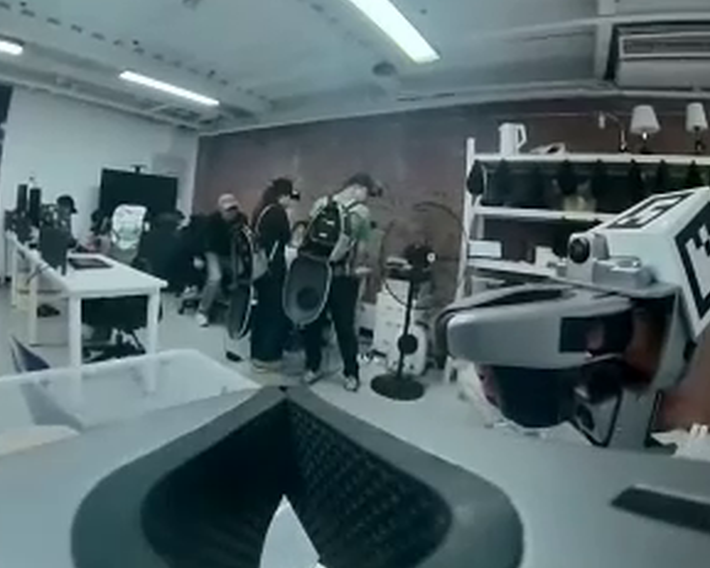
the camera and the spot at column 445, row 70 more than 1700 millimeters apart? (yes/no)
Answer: Yes
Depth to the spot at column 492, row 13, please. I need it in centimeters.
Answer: Looks like 235.5 centimeters.
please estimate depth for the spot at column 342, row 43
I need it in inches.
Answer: Looks like 108.8 inches.
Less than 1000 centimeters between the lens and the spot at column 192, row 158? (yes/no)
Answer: Yes
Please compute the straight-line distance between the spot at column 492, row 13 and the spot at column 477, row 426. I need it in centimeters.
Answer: 299.4 centimeters or so.
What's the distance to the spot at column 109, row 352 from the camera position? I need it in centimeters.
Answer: Maybe 234.7 centimeters.
